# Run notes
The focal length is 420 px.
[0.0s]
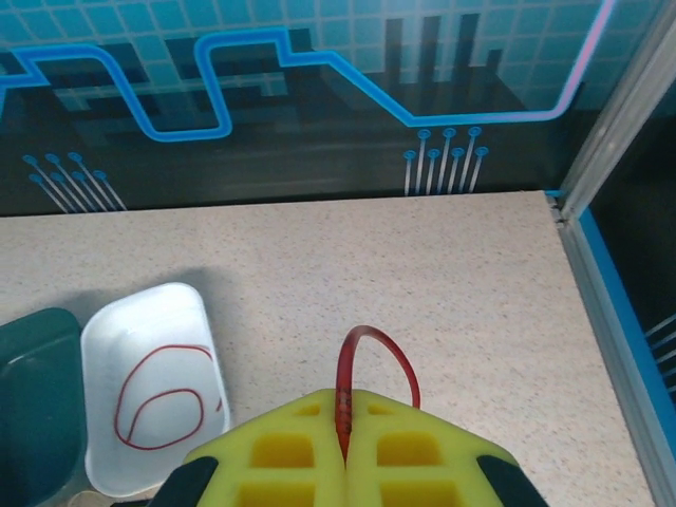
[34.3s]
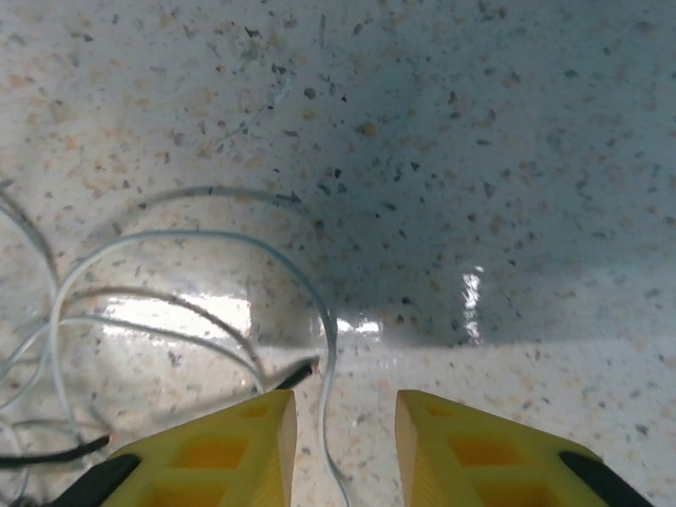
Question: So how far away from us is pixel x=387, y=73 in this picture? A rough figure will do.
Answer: Around 0.08m.

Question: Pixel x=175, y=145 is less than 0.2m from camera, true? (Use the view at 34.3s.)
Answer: Yes.

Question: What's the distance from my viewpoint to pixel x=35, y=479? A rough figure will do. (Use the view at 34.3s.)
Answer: Around 0.13m.

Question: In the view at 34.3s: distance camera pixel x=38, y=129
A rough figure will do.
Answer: Around 0.09m.

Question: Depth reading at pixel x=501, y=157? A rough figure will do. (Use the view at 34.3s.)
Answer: Around 0.09m.

